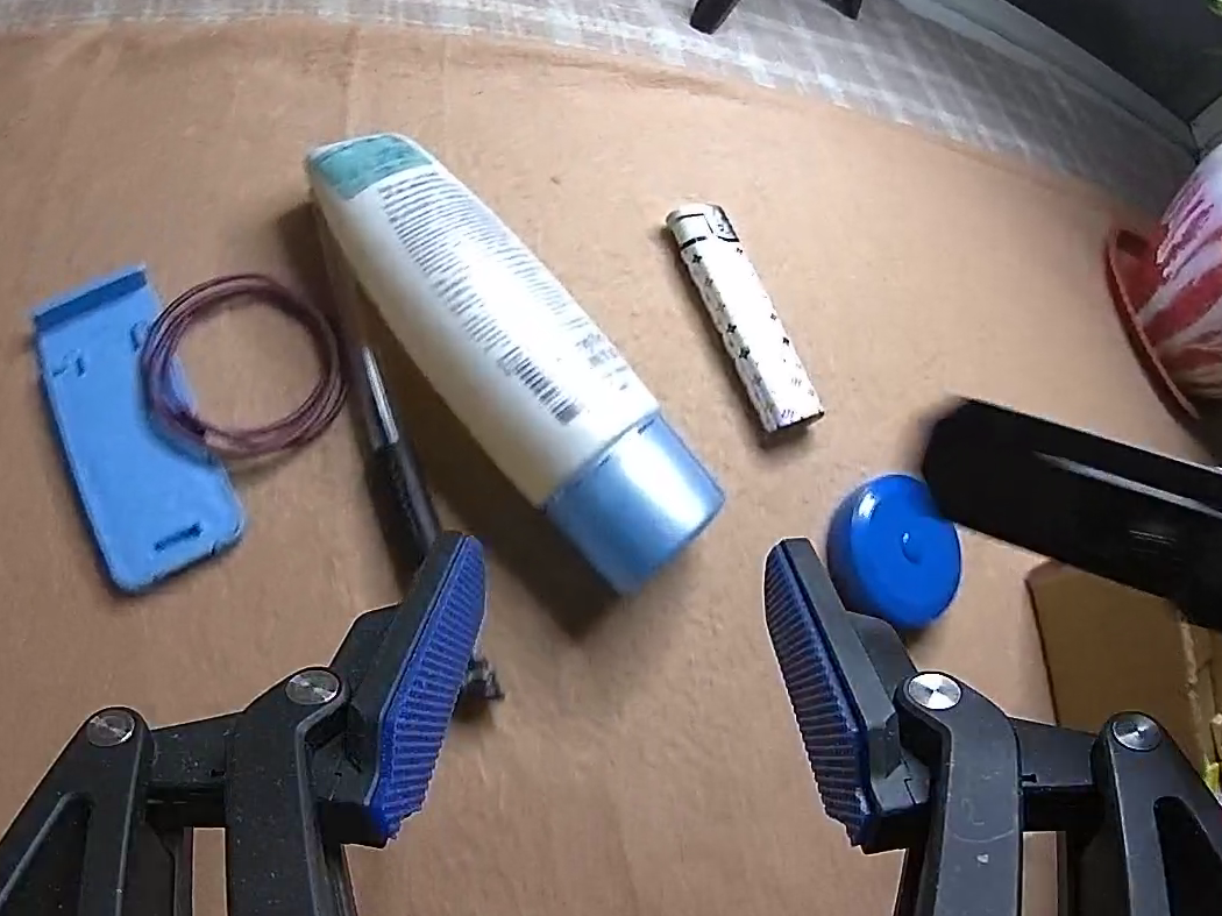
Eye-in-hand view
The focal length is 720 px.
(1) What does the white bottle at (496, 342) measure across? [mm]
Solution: 42 mm
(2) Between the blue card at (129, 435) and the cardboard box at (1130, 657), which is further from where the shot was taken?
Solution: the cardboard box
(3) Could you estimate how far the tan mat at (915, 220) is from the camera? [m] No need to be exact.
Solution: 0.31 m
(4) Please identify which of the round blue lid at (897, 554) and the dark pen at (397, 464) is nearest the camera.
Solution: the dark pen
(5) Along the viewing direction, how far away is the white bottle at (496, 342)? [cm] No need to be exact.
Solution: 16 cm
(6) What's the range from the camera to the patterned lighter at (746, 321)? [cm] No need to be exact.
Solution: 22 cm
